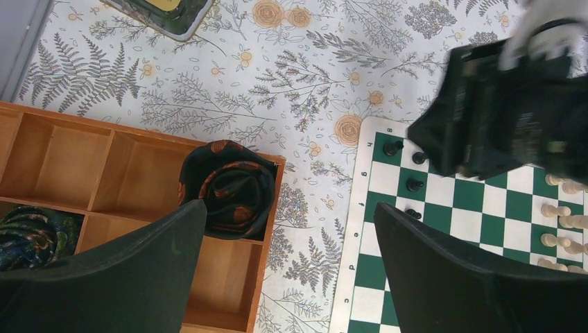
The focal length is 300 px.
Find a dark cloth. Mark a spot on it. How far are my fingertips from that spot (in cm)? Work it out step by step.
Where the fingertips would meet: pixel (291, 207), depth ≈ 14.9 cm
Dark cloth: pixel (227, 176), depth ≈ 28.6 cm
Ahead = object depth - fingertip depth = 28.6 - 14.9 = 13.7 cm
Right of the fingertips ≈ -6.3 cm
Down from the fingertips ≈ -1.2 cm
Distance = √(ahead² + right² + down²) = √(13.7² + (-6.3)² + (-1.2)²) = 15.1 cm
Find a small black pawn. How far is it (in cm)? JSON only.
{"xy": [392, 147], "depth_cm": 35.7}
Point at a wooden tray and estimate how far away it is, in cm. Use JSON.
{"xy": [87, 166], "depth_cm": 32.4}
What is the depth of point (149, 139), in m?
0.306
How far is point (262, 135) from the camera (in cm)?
35.5
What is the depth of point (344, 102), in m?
0.373
